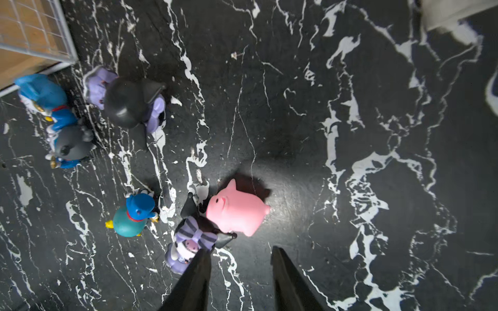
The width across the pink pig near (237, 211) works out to 3.9 cm.
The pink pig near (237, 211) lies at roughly 12.6 cm from the camera.
